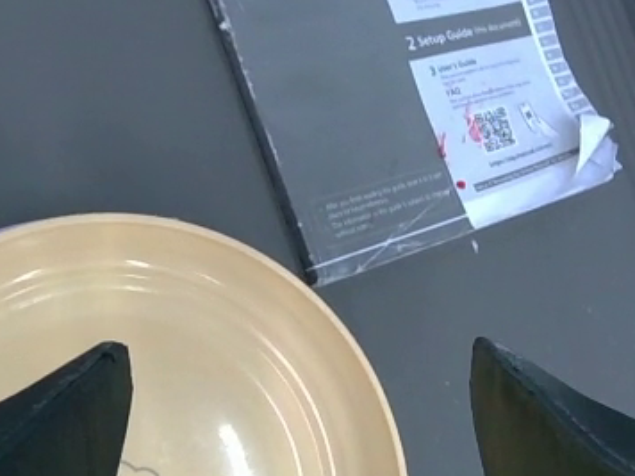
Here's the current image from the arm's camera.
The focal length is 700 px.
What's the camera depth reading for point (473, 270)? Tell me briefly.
13.5 inches from the camera.

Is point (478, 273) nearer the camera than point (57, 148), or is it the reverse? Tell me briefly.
Should be point (57, 148).

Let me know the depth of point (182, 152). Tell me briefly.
11.3 inches or so.

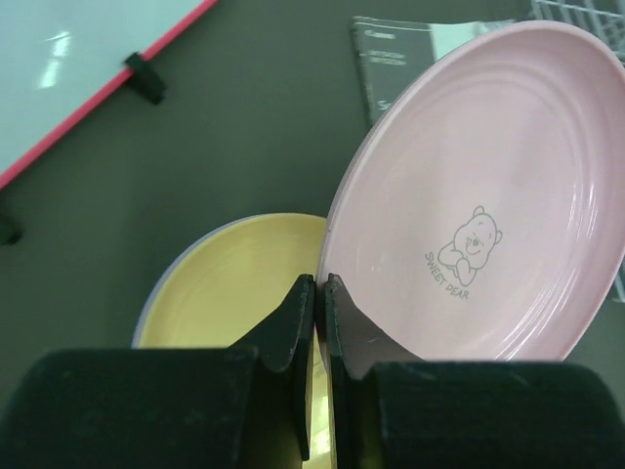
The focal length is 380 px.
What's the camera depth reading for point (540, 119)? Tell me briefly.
7.2 inches from the camera.

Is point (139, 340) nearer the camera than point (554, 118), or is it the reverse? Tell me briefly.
Should be point (554, 118).

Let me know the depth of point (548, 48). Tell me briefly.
6.3 inches or so.

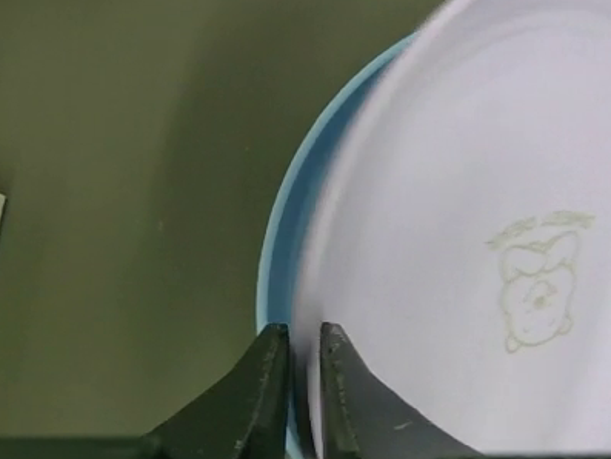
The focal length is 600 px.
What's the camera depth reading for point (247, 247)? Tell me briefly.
8.3 inches from the camera.

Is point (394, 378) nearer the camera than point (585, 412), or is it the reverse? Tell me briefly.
Should be point (394, 378).

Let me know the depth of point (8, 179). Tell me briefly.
7.9 inches or so.

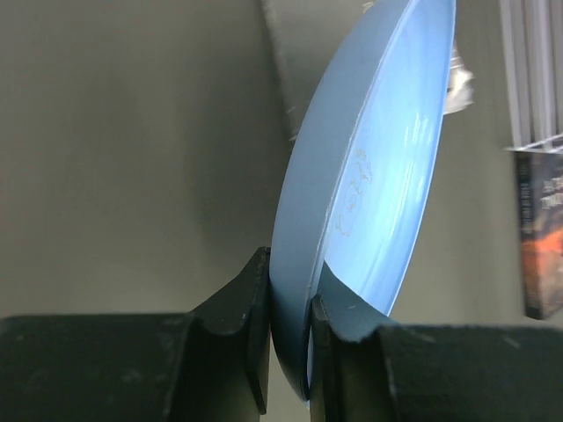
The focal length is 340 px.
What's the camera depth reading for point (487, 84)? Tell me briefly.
14.2 inches from the camera.

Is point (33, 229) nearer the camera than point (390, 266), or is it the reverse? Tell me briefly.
Should be point (33, 229).

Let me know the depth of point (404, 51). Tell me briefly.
7.3 inches or so.

